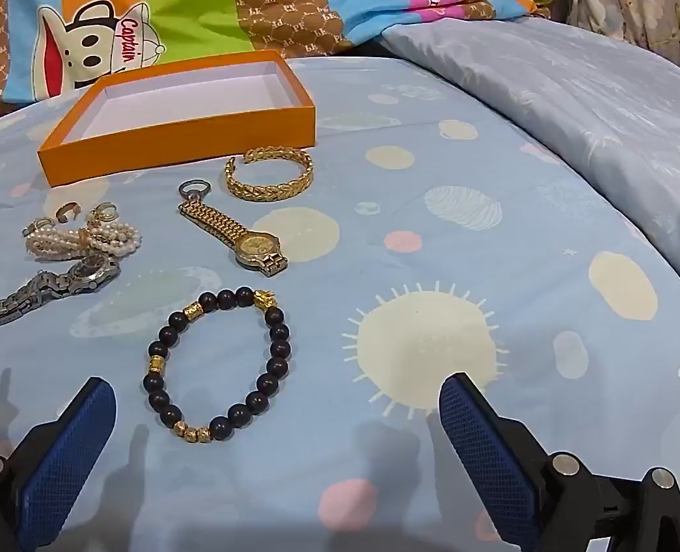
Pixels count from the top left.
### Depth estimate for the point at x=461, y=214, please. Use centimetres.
Roughly 22.8 centimetres from the viewpoint.

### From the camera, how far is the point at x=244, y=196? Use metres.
Close to 0.230 metres.

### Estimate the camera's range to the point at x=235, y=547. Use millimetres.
Somewhere near 102 millimetres.

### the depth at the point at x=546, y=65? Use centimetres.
The point at x=546, y=65 sits about 42.9 centimetres away.

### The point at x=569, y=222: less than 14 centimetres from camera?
nope

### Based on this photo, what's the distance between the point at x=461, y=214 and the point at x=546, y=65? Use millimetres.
It comes to 374 millimetres.

